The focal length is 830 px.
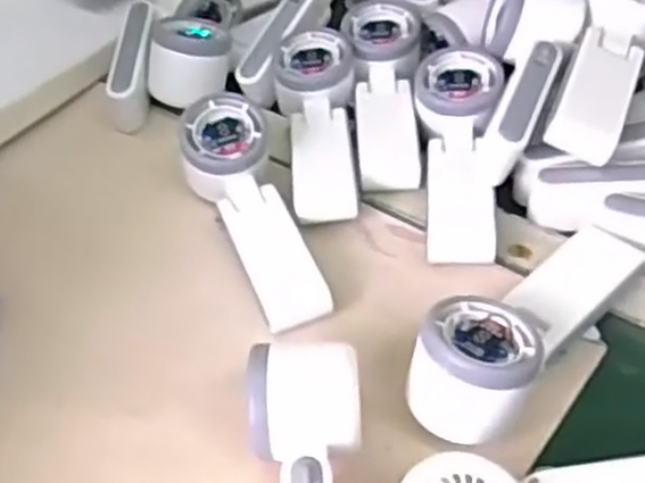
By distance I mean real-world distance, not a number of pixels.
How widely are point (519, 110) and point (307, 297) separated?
169 millimetres

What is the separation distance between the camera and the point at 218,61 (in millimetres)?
621

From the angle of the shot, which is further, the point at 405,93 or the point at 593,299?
the point at 405,93

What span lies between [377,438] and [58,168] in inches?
13.24

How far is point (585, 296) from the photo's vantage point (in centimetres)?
46.3

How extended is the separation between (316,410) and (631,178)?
0.249m

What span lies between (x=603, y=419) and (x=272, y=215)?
0.220 m

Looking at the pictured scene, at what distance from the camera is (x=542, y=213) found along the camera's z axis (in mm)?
528

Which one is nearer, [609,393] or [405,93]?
[609,393]

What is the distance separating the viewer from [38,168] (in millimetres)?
622

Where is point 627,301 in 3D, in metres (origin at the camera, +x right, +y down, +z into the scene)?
(0.171, 0.034, 0.488)

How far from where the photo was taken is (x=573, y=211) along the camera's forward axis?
0.517m

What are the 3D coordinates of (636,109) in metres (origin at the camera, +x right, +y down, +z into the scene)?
(0.212, -0.090, 0.588)

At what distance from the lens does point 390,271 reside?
515mm

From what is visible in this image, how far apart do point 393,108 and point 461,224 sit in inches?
5.06

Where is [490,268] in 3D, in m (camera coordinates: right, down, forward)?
(0.099, 0.016, 0.506)

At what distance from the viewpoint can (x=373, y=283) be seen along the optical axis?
506mm

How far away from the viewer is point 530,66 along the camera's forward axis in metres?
0.537

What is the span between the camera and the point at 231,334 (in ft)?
1.566

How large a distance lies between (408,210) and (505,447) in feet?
0.599
